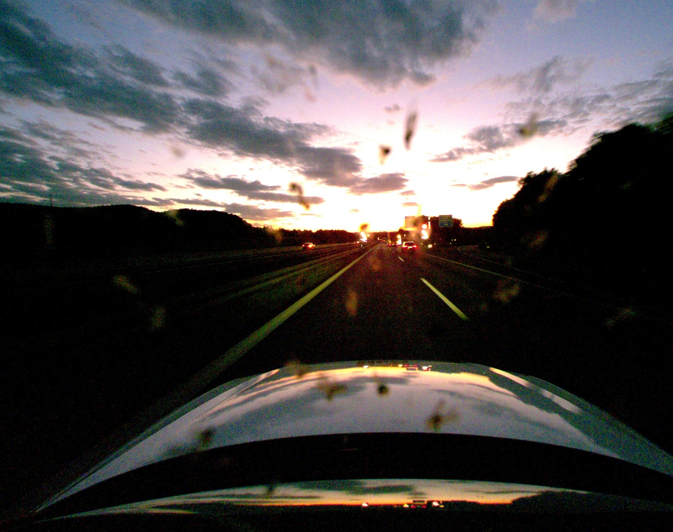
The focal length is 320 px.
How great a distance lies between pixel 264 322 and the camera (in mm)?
6344

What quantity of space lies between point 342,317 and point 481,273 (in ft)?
31.8

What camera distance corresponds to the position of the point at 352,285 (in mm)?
11208

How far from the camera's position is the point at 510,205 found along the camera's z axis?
63111 millimetres

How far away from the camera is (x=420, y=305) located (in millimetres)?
7314

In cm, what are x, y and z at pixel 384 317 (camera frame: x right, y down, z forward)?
(96, 102, 639)

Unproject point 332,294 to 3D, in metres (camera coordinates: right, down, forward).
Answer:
(-0.11, 0.81, 9.57)

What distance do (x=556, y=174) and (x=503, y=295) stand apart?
162 ft

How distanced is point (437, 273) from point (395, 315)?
27.4 feet

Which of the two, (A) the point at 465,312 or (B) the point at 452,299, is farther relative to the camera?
(B) the point at 452,299

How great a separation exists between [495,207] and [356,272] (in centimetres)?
6141

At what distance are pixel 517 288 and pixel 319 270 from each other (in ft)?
28.7

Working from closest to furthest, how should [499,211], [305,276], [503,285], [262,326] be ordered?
[262,326] < [503,285] < [305,276] < [499,211]

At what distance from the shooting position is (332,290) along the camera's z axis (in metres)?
10.2

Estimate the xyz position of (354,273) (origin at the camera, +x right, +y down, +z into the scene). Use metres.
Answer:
(0.86, 0.35, 15.19)

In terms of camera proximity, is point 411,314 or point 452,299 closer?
point 411,314

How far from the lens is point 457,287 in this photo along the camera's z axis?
388 inches

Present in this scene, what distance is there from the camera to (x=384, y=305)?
296 inches

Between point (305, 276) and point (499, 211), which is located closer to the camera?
point (305, 276)

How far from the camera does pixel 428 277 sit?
12.7 m

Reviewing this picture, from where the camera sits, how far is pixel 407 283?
1097cm

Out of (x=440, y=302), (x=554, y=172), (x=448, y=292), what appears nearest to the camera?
(x=440, y=302)

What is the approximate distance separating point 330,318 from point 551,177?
53.7 m
